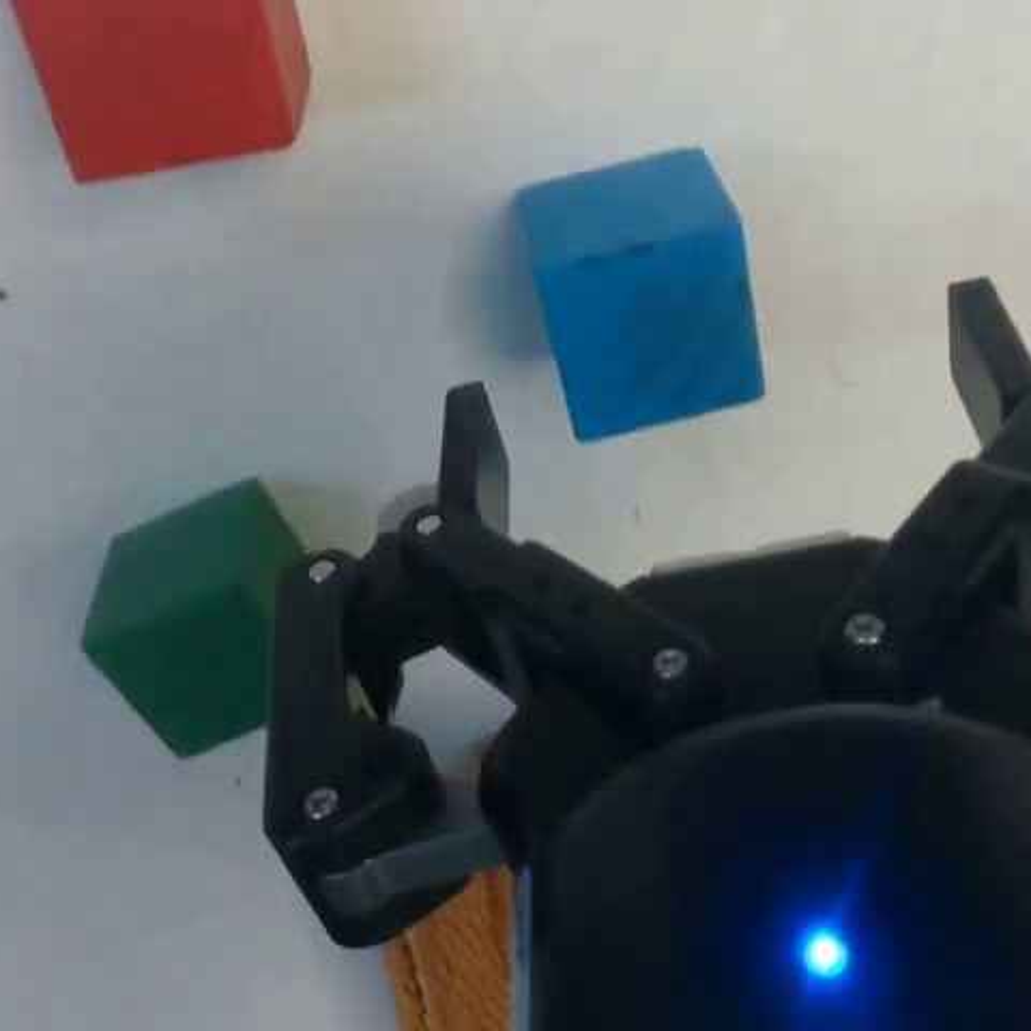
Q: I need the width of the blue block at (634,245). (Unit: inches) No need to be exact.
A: 2 inches
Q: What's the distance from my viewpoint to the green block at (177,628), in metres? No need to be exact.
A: 0.35 metres
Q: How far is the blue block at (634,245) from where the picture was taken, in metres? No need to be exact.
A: 0.29 metres
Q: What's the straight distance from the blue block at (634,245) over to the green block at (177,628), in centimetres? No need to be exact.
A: 16 centimetres
